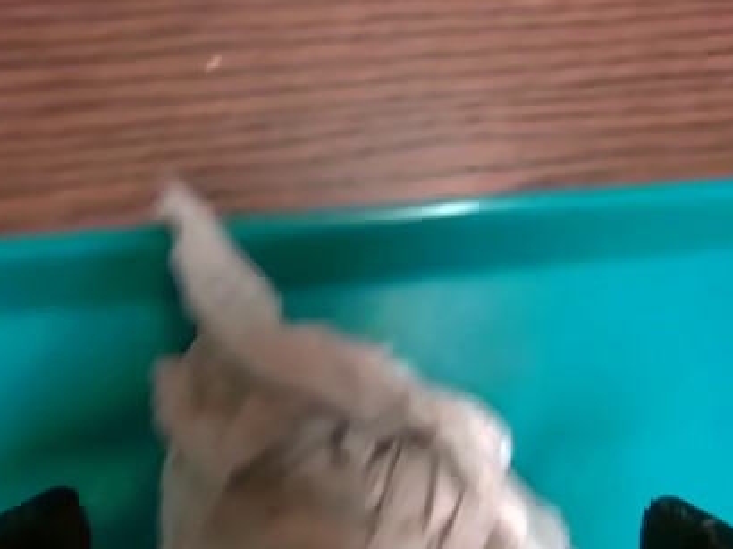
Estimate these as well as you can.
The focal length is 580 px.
For alignment with the teal tray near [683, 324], how should the TCP move sideways and vertically in the tool frame, in cm? Leave out the unit. Positive means left and down. [-7.6, -1.0]
find the forward offset of the teal tray from the fingertips along the gripper's axis
Answer in cm. Leave out the unit. 5.2
